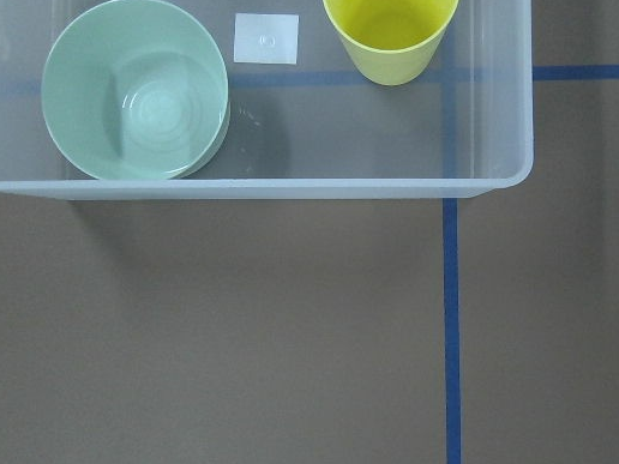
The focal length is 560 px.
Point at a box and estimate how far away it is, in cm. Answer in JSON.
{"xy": [289, 188], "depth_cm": 30.7}
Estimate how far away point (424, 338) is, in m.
0.385
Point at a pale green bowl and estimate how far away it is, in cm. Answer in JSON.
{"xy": [136, 88], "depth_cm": 39.1}
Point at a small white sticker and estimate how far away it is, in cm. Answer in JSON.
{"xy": [266, 37], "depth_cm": 39.1}
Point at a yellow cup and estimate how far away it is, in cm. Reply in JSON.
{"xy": [390, 32], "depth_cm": 38.7}
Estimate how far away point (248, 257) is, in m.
0.390
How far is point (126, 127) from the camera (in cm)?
39.1
